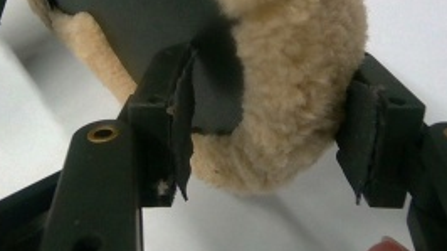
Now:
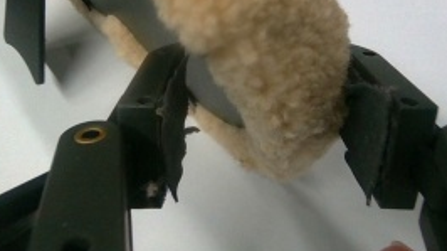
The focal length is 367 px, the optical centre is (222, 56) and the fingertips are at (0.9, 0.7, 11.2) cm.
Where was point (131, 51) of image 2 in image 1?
[98, 52]
